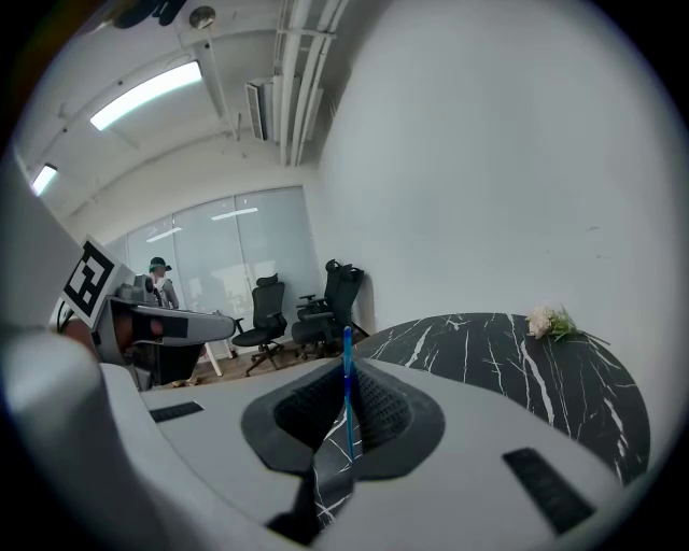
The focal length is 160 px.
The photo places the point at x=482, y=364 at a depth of 0.31 m.
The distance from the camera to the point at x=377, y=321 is 1.59 m.
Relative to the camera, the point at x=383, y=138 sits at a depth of 0.88 m.
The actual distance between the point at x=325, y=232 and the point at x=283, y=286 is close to 1.08 m.
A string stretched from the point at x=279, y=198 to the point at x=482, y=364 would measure 2.89 m.
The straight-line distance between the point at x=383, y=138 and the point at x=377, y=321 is 1.54 m.
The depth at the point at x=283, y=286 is 2.16 m.
